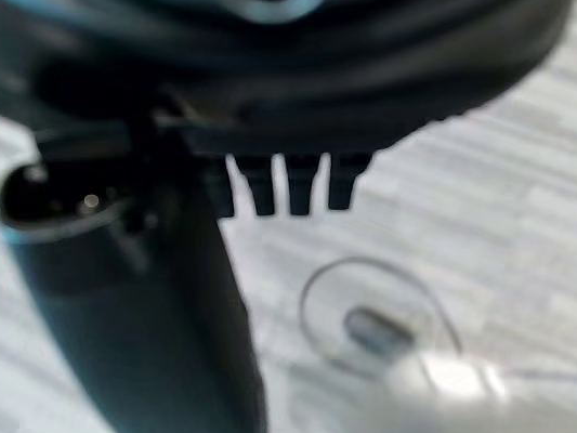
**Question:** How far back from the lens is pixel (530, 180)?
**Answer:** 60.2 centimetres

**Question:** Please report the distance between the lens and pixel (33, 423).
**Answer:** 66.3 centimetres

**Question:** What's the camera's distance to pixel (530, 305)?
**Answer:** 56.4 centimetres

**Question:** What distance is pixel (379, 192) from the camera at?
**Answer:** 64.0 centimetres

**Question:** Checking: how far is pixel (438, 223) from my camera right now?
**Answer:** 61.2 centimetres

